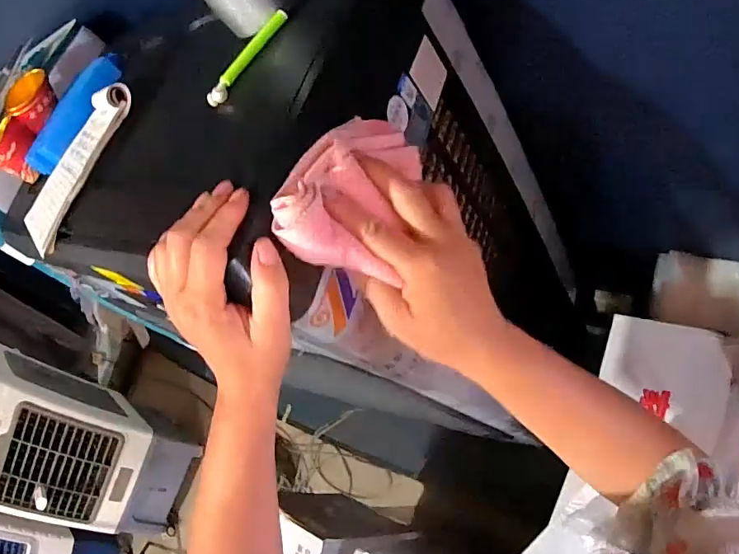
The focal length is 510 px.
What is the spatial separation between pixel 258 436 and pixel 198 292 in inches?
3.93

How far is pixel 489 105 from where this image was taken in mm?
522

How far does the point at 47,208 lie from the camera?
478mm

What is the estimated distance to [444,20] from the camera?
43.2 cm

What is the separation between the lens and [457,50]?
18.09 inches

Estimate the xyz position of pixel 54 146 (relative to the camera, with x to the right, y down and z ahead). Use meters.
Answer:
(-0.392, -0.150, 0.522)

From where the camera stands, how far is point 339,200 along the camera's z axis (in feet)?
0.973

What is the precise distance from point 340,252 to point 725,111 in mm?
531

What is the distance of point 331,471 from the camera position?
1641 millimetres

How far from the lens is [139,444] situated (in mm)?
1624

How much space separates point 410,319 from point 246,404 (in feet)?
0.374

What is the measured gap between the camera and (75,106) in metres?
0.527

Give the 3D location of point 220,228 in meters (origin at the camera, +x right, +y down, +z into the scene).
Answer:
(-0.084, -0.026, 0.275)

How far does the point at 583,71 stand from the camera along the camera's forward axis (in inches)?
20.23

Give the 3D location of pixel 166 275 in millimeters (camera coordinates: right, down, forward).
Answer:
(-121, 1, 286)
